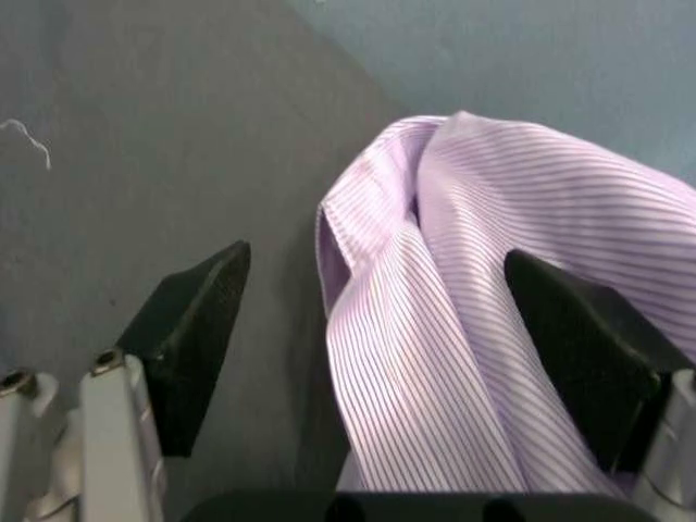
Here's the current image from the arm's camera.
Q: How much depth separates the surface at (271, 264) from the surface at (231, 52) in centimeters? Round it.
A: About 4 cm
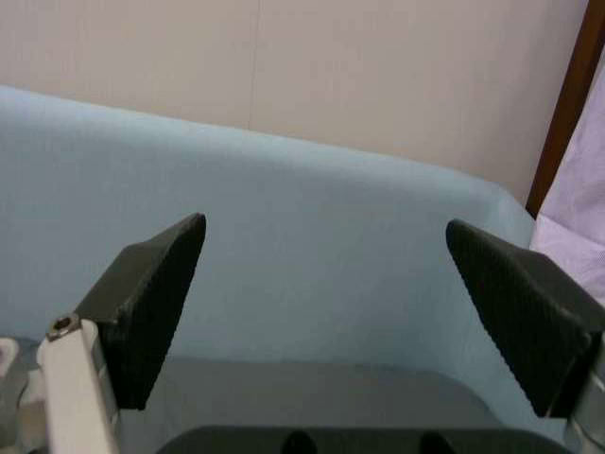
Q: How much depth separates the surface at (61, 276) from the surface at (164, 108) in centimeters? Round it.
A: About 12 cm
